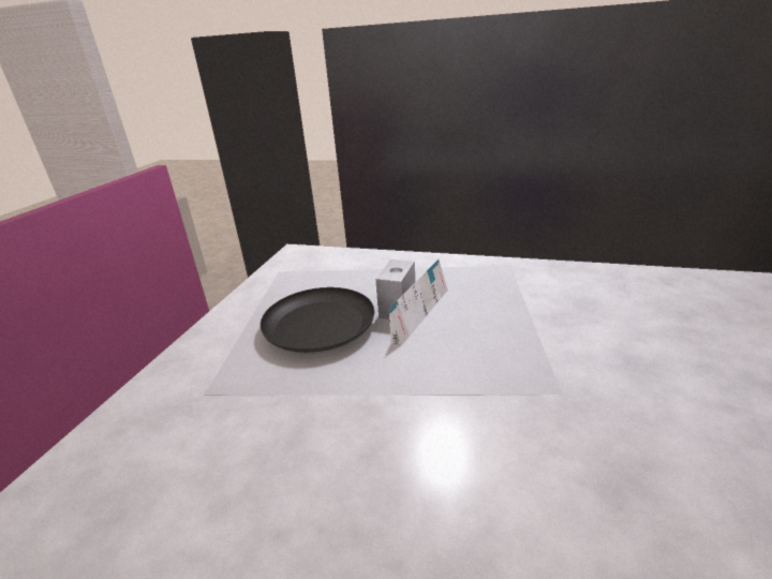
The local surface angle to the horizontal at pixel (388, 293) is 90 deg.
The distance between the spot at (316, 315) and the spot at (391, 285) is 11.8 centimetres.
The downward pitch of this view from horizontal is 29 deg.
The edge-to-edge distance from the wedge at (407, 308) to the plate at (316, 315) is 3.1 centimetres.
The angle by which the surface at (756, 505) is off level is 0 deg.
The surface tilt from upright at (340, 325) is 90 deg.
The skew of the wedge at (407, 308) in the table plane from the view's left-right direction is 61 deg.
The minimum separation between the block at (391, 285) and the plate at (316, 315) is 0.5 centimetres.
